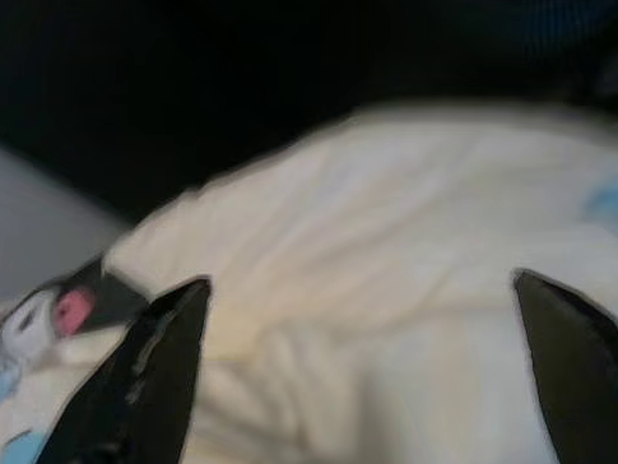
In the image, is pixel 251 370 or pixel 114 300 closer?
pixel 251 370

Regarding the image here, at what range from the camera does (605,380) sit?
3.10 inches

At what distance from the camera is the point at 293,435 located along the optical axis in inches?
9.24

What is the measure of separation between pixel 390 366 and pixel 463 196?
107 millimetres

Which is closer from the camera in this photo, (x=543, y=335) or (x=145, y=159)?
(x=543, y=335)

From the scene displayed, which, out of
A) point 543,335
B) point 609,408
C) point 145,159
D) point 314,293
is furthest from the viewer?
point 145,159

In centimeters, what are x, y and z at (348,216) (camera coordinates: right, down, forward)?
(2.3, -0.9, 30.6)

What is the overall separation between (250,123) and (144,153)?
0.648ft

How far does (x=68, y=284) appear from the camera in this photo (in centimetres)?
40.3

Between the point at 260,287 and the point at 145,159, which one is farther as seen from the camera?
the point at 145,159

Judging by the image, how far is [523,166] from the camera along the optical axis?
0.290 meters

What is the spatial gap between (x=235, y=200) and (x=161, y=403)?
0.262m

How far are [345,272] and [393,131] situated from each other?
106 mm

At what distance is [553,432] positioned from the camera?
0.315 feet

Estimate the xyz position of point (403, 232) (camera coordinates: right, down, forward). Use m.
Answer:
(0.051, 0.000, 0.282)

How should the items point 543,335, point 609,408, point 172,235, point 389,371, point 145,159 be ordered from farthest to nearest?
point 145,159
point 172,235
point 389,371
point 543,335
point 609,408

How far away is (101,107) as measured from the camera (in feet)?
2.758

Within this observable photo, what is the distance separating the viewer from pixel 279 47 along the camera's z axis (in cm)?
79.7

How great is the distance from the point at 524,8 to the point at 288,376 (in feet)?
1.363

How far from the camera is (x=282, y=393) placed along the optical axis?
0.826 ft

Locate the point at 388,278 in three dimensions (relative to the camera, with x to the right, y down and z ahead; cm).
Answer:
(4.1, 2.4, 26.8)

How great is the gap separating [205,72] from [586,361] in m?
0.798

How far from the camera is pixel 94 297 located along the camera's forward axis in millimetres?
376
